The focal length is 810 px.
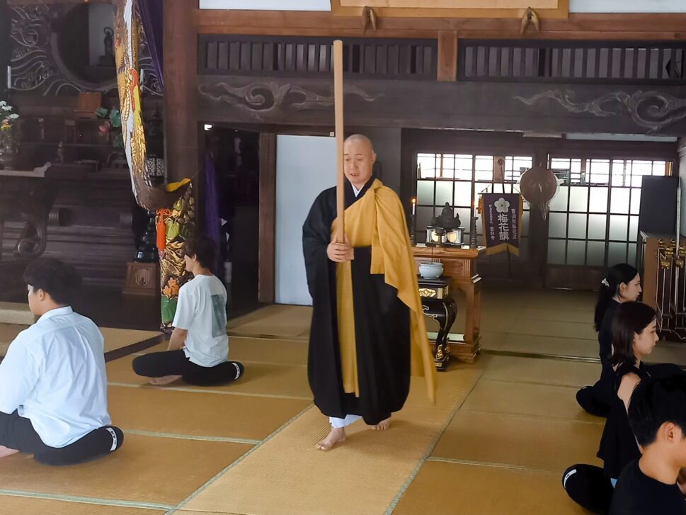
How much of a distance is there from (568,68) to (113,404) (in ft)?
11.7

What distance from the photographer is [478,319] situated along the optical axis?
19.0 feet

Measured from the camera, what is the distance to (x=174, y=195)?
5.94 m

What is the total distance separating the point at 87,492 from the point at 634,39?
14.0ft

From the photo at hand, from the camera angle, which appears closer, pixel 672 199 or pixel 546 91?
pixel 546 91

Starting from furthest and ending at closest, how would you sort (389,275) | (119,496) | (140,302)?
1. (140,302)
2. (389,275)
3. (119,496)

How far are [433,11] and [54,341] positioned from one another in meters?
3.45

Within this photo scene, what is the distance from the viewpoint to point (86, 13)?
9121mm

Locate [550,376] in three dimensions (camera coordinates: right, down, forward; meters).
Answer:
(1.33, 0.76, 5.19)

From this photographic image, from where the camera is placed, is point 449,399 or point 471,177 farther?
point 471,177

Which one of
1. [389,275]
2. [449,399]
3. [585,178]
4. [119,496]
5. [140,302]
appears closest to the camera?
[119,496]

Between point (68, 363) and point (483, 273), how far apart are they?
746 centimetres

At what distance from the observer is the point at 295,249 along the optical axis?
778cm

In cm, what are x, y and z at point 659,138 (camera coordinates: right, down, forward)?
(363, -136, 931)

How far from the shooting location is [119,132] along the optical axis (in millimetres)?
8577

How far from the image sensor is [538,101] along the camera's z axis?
5408 mm

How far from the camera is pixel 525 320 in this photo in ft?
24.5

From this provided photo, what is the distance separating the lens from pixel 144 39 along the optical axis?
241 inches

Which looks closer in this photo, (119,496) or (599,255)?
(119,496)

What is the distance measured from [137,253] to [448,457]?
533cm

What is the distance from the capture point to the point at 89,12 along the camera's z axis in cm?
922

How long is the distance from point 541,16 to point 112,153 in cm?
503

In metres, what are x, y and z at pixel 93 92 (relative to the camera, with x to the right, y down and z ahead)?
(-2.70, -1.79, 8.79)
